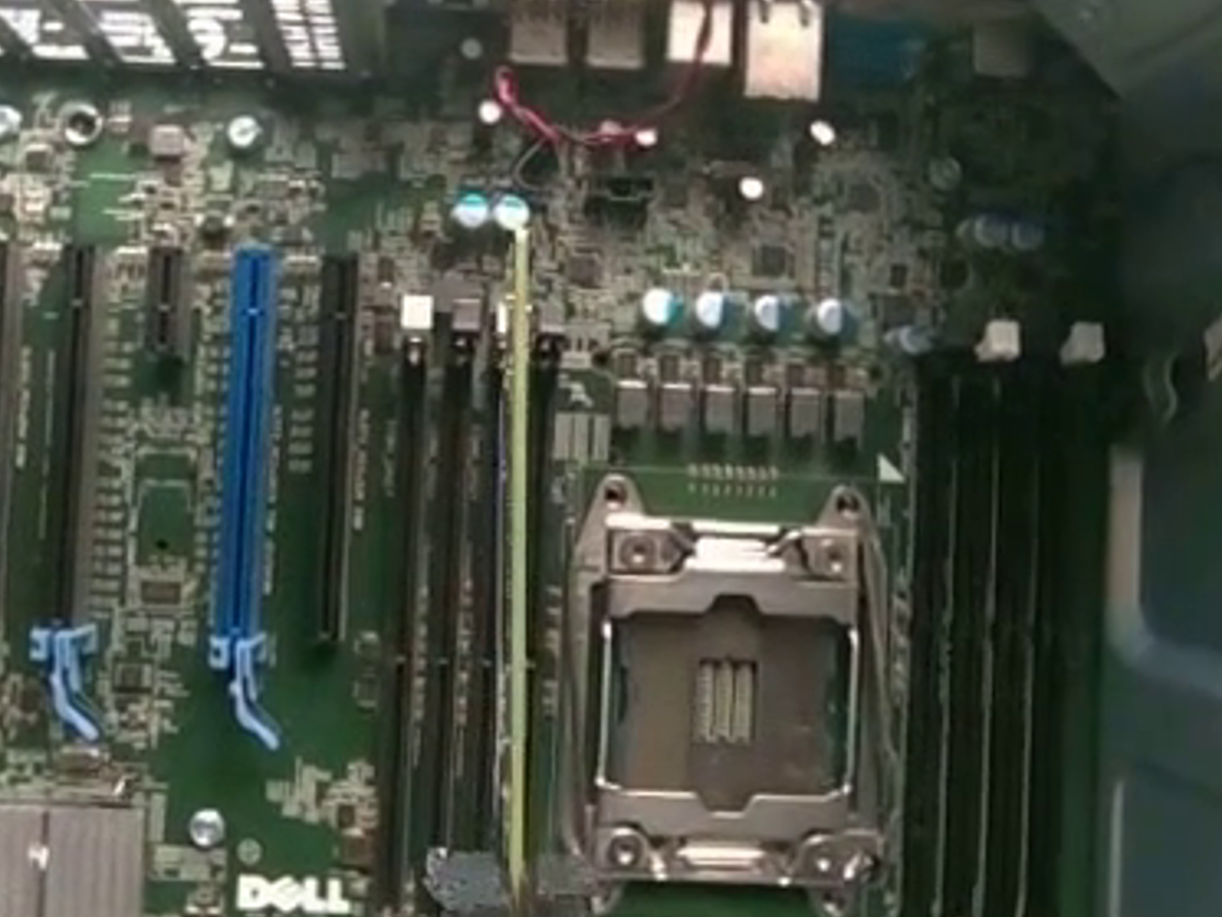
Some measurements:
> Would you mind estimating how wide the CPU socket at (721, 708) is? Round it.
approximately 3 in
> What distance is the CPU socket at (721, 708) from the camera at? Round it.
approximately 12 in
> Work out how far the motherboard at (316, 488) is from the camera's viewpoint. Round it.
approximately 12 in
